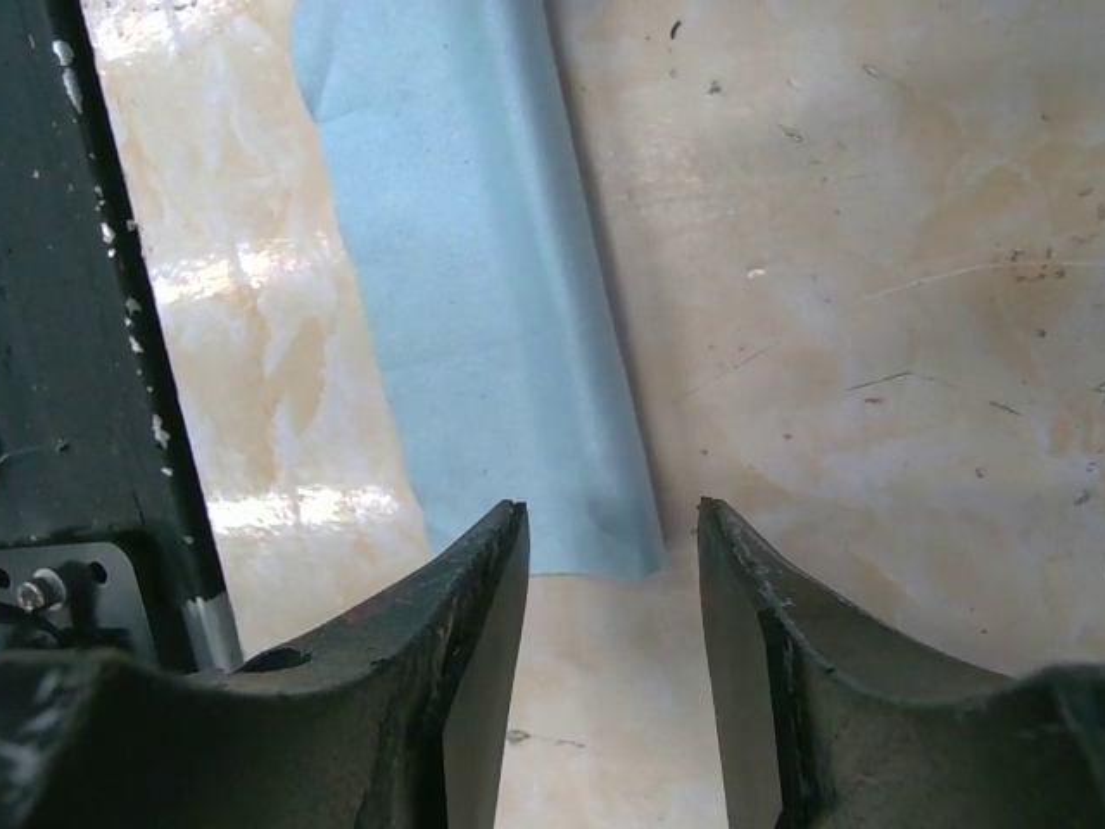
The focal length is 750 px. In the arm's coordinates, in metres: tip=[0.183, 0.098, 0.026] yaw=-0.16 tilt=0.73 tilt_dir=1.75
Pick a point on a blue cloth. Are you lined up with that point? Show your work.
Blue cloth: pixel (467, 259)
Spot straight below the gripper: (631, 501)
Offset right in the image ~ -0.040 m
Offset up in the image ~ 0.051 m
Image right, in the arm's axes = (cos(yaw), sin(yaw)) = (cos(-0.16), sin(-0.16)) = (0.987, -0.159)
Image up, in the arm's axes = (-sin(yaw), cos(yaw)) = (0.159, 0.987)
Move = offset right * image right + offset up * image up = -0.040 * (0.987, -0.159) + 0.051 * (0.159, 0.987) = (-0.031, 0.057) m
Target = tip + move = (0.183, 0.098) + (-0.031, 0.057) = (0.152, 0.155) m
Length of the move = sqrt((-0.031)**2 + 0.057**2) = 0.065 m
Lined up (within 0.02 m)? 0.065 >= 0.02, so no
